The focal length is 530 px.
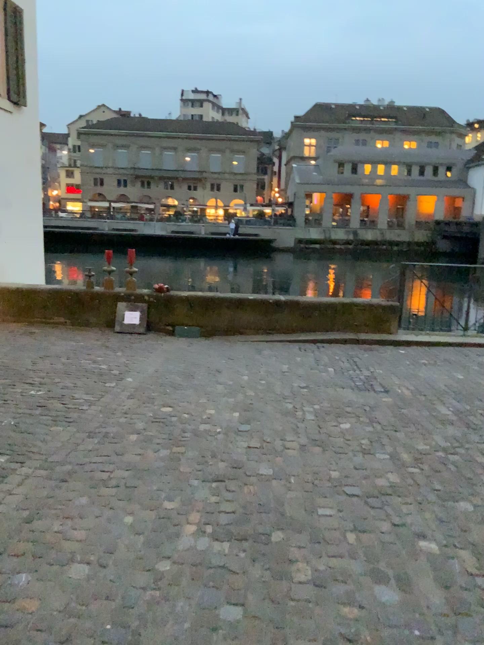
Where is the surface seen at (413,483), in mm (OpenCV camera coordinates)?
(978, 955, 3025)

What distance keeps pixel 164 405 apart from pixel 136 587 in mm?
2369

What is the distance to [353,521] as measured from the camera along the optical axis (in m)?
2.60

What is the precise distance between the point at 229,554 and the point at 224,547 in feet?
0.21

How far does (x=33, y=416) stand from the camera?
13.3 feet

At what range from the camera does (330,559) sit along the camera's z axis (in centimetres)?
228

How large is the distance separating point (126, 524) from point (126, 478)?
0.49 meters

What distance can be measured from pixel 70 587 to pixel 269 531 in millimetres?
902

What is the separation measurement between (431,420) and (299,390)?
3.93 feet

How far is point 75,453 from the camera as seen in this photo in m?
3.36

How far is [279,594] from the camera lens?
2.03 meters

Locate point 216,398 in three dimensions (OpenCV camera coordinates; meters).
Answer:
(-0.21, 0.72, 4.62)

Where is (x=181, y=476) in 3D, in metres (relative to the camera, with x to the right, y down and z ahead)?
(-0.34, 0.92, 3.05)

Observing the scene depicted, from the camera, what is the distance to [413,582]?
213 cm

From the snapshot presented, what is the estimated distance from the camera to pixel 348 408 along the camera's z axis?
4410 mm

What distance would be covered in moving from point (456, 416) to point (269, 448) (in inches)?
67.7

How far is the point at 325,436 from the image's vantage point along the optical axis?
3.77 m

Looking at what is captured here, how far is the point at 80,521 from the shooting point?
253 centimetres
